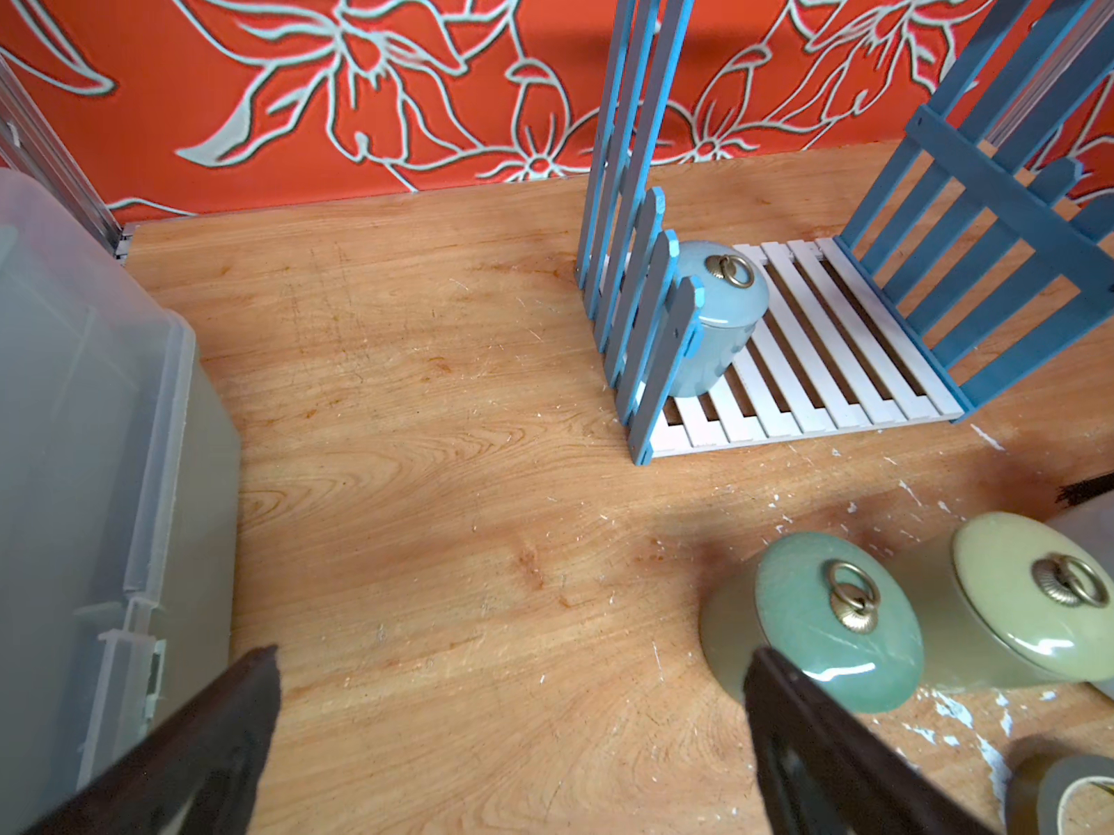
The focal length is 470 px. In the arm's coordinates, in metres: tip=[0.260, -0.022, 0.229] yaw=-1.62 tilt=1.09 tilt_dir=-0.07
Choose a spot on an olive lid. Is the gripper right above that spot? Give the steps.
Olive lid: at (1039, 589)
Where the gripper would land: (493, 727)
Gap right in the picture ≈ 0.272 m
Gap up in the picture ≈ 0.051 m
Picture right, in the arm's axes = (cos(yaw), sin(yaw)) = (cos(-1.62), sin(-1.62)) = (-0.049, -0.999)
Picture up, in the arm's axes = (-sin(yaw), cos(yaw)) = (0.999, -0.049)
Move = gap right * picture right + gap up * picture up = 0.272 * (-0.049, -0.999) + 0.051 * (0.999, -0.049) = (0.038, -0.274) m
New position = tip + move = (0.260, -0.022) + (0.038, -0.274) = (0.298, -0.296) m
Length of the move = sqrt(0.038^2 + (-0.274)^2) = 0.277 m
Lined up (within 0.02 m)? 0.277 >= 0.02, so no
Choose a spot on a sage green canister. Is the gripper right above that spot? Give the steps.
Sage green canister: at (817, 601)
Where the gripper would land: (493, 727)
Gap right in the picture ≈ 0.156 m
Gap up in the picture ≈ 0.046 m
Picture right, in the arm's axes = (cos(yaw), sin(yaw)) = (cos(-1.62), sin(-1.62)) = (-0.049, -0.999)
Picture up, in the arm's axes = (-sin(yaw), cos(yaw)) = (0.999, -0.049)
Move = gap right * picture right + gap up * picture up = 0.156 * (-0.049, -0.999) + 0.046 * (0.999, -0.049) = (0.038, -0.158) m
New position = tip + move = (0.260, -0.022) + (0.038, -0.158) = (0.298, -0.180) m
Length of the move = sqrt(0.038^2 + (-0.158)^2) = 0.163 m
Lined up (within 0.02 m)? 0.163 >= 0.02, so no
